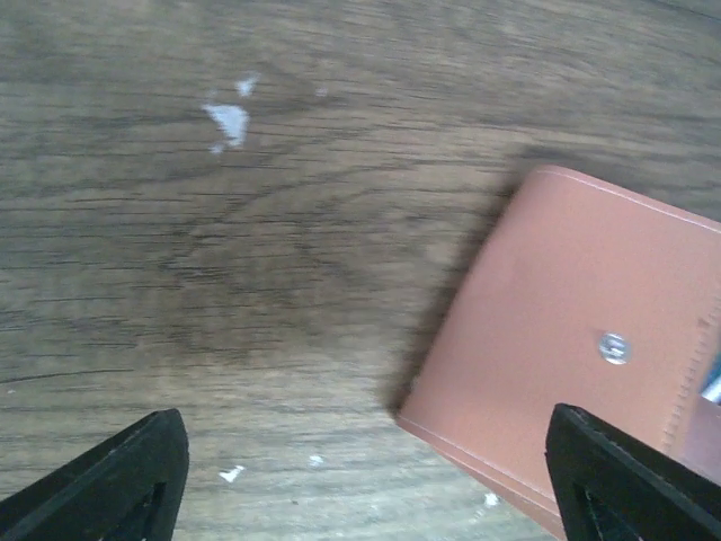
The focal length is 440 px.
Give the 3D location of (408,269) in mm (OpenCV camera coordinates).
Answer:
(15, -2, 158)

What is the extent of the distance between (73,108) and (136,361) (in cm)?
7.9

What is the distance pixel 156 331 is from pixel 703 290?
0.172 metres

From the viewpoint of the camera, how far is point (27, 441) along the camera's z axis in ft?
0.415

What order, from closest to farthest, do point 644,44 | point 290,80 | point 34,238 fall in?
point 34,238 < point 290,80 < point 644,44

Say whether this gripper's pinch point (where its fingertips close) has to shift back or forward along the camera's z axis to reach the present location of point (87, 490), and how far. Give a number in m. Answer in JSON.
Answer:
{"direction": "back", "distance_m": 0.032}

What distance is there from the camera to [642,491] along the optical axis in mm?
64

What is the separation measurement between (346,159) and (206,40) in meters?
0.059

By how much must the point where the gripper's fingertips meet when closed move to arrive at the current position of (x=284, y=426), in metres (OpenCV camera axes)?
(-0.027, 0.016, 0.050)

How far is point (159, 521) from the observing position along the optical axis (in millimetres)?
83

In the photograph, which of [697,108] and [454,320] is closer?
[454,320]

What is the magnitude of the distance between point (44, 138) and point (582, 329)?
0.175 m

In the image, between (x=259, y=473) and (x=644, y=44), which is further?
(x=644, y=44)

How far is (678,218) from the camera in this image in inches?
5.68

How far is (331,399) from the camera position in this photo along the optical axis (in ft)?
0.491

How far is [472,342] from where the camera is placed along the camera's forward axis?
0.148m

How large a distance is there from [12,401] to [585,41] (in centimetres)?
24.0

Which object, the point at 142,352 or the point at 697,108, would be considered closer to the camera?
the point at 142,352

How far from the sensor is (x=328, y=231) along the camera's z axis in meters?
0.151

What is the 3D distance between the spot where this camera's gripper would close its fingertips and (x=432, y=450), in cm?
7.3

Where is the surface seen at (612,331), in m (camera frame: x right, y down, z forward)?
(0.078, 0.018, 0.139)

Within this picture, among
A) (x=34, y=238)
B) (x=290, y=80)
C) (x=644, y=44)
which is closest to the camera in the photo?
(x=34, y=238)

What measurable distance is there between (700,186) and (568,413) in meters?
0.165

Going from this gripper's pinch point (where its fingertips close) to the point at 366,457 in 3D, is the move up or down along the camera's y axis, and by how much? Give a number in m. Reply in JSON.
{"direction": "down", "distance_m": 0.028}

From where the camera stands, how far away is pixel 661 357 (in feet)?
0.440

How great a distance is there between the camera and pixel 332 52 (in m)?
0.153

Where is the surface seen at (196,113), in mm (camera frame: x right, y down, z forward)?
(-54, -52, 141)
